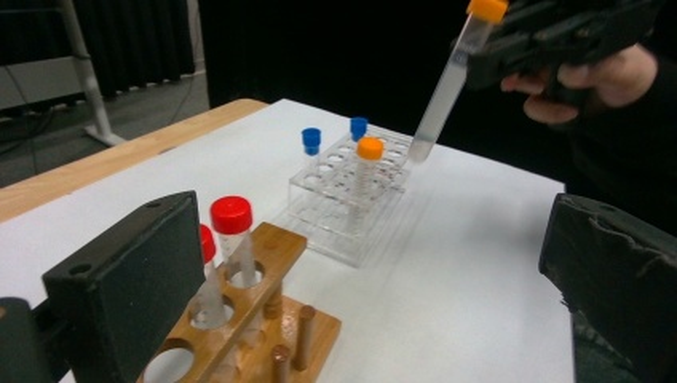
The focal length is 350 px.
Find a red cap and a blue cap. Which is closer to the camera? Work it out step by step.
Red cap: at (232, 208), depth ≈ 17.5 cm
Blue cap: at (358, 122), depth ≈ 32.3 cm
Comparison: 17.5 < 32.3
Answer: red cap
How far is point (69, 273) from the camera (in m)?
0.055
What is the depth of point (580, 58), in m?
0.216
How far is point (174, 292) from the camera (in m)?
0.077
